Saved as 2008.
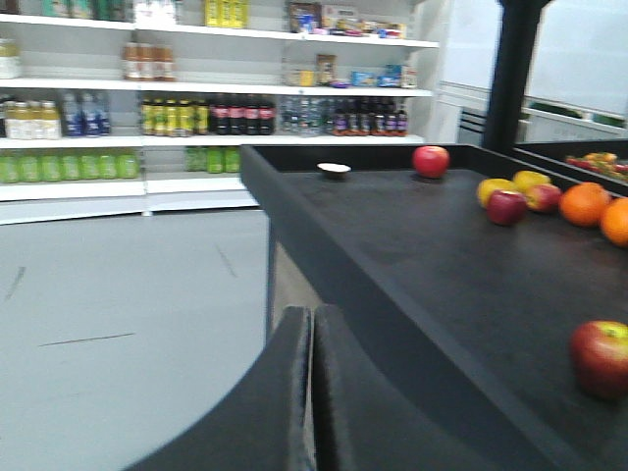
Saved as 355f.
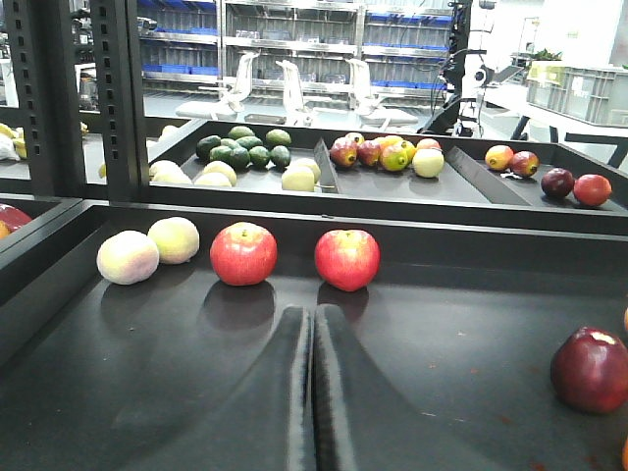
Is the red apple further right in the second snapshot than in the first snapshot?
No.
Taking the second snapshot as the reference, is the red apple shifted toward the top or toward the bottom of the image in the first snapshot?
Toward the top.
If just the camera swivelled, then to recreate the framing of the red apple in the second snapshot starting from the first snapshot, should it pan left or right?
Right.
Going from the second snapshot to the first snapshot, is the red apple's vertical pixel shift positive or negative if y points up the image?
Positive.
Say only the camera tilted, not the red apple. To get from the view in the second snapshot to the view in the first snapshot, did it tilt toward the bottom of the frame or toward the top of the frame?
Toward the bottom of the frame.
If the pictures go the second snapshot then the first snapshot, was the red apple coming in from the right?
No.
